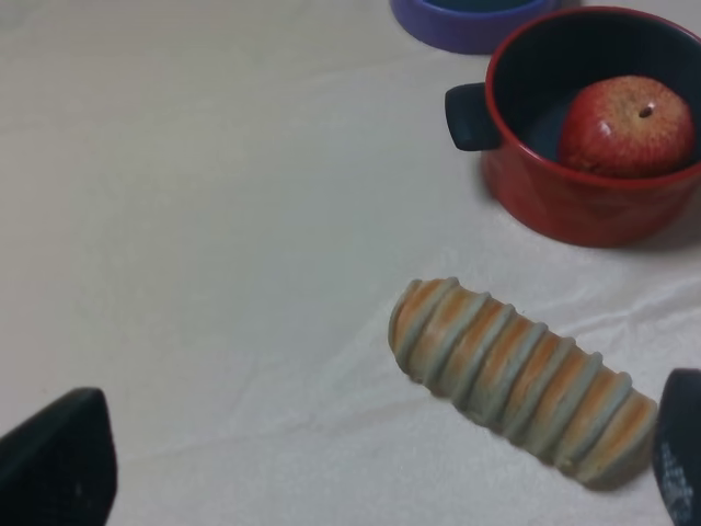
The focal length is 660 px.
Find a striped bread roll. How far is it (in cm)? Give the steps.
Pixel: (521, 380)
Edges: (494, 430), (550, 332)
Size in pixels = sqrt((550 - 494)**2 + (430 - 332)**2) = 113 px
Physical size ~ 6.0 cm
Depth = focal length * physical size / size in pixels = 660 * 6.0 / 113 = 35.0 cm
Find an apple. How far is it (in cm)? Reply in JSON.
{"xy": [629, 126], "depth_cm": 38.0}
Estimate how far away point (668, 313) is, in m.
0.395
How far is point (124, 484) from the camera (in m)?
0.366
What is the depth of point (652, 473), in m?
0.348
